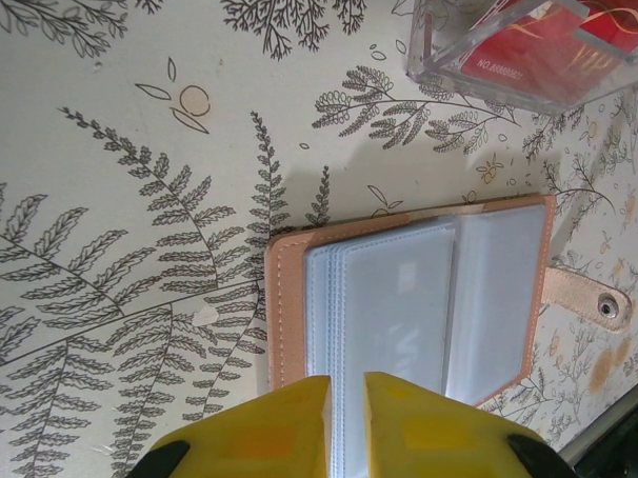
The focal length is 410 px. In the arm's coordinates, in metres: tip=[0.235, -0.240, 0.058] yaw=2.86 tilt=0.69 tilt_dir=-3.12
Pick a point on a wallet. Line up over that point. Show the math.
Wallet: pixel (424, 296)
Where the gripper would land: (268, 334)
Gap right in the picture ≈ 0.062 m
Gap up in the picture ≈ -0.002 m
Picture right, in the arm's axes = (cos(yaw), sin(yaw)) = (cos(2.86), sin(2.86)) = (-0.961, 0.278)
Picture up, in the arm's axes = (-sin(yaw), cos(yaw)) = (-0.278, -0.961)
Move = gap right * picture right + gap up * picture up = 0.062 * (-0.961, 0.278) + (-0.002) * (-0.278, -0.961) = (-0.059, 0.019) m
New position = tip + move = (0.235, -0.240) + (-0.059, 0.019) = (0.176, -0.221) m
Distance to move = sqrt((-0.059)^2 + 0.019^2) = 0.062 m
Lined up already (within 0.02 m)? 0.062 >= 0.02, so no
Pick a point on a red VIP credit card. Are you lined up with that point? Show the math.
Red VIP credit card: pixel (537, 58)
Where the gripper would land: (268, 334)
Gap right in the picture ≈ 0.100 m
Gap up in the picture ≈ 0.082 m
Picture right, in the arm's axes = (cos(yaw), sin(yaw)) = (cos(2.86), sin(2.86)) = (-0.961, 0.278)
Picture up, in the arm's axes = (-sin(yaw), cos(yaw)) = (-0.278, -0.961)
Move = gap right * picture right + gap up * picture up = 0.100 * (-0.961, 0.278) + 0.082 * (-0.278, -0.961) = (-0.119, -0.051) m
New position = tip + move = (0.235, -0.240) + (-0.119, -0.051) = (0.116, -0.291) m
Distance to move = sqrt((-0.119)^2 + (-0.051)^2) = 0.129 m
Lined up (within 0.02 m)? 0.129 >= 0.02, so no
